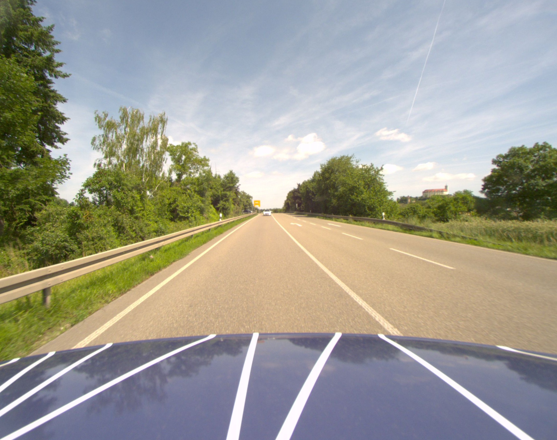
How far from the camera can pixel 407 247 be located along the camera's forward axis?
34.9 feet

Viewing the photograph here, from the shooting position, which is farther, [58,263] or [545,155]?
[545,155]

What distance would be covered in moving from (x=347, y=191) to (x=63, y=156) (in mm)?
35861

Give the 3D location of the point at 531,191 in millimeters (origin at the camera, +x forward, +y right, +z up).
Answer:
(29880, 27857, 3267)

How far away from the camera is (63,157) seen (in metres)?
11.1

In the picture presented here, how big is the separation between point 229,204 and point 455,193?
33.0 m

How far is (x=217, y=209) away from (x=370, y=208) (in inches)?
1054

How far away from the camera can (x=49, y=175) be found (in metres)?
10.8

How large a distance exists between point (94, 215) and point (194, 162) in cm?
2456

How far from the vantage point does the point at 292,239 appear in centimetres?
1291

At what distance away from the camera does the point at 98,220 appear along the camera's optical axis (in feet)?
36.1

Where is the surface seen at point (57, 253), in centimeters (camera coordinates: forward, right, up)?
(906, -890, -134)

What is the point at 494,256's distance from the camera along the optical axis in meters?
9.12

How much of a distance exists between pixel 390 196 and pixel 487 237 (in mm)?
22803

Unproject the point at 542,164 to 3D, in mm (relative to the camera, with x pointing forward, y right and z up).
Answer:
(29488, 28652, 6127)

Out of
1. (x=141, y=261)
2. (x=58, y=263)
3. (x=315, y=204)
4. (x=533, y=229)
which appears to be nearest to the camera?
(x=141, y=261)

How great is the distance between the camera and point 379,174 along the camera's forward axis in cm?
3580

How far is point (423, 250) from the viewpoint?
10064 millimetres

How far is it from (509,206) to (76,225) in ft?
139

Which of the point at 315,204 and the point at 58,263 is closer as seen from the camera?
the point at 58,263

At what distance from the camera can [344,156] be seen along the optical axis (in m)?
47.5

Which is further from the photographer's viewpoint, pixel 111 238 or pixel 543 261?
pixel 111 238

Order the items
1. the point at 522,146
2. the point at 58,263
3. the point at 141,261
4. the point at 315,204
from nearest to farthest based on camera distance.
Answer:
the point at 141,261 < the point at 58,263 < the point at 522,146 < the point at 315,204
